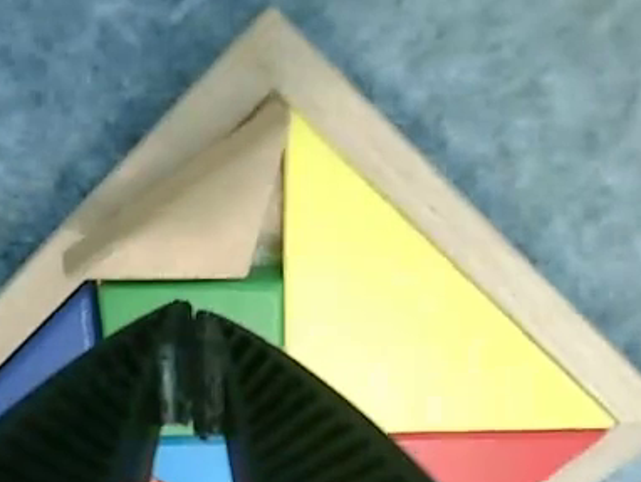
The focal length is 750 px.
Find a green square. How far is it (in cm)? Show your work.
Pixel: (235, 301)
Edge pixels: (99, 307), (282, 307)
Size in pixels = 282 - 99 = 183 px
Actual size: about 3.6 cm
Distance = focal length * actual size / size in pixels = 750 * 3.6 / 183 = 14.8 cm
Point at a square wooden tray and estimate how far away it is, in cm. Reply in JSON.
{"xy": [462, 225], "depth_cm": 14.1}
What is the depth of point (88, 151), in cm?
14.5
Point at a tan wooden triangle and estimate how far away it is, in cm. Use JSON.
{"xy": [202, 210], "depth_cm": 14.1}
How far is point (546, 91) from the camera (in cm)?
14.1
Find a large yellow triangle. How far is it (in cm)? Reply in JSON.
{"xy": [378, 288], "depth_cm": 14.5}
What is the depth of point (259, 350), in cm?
11.4
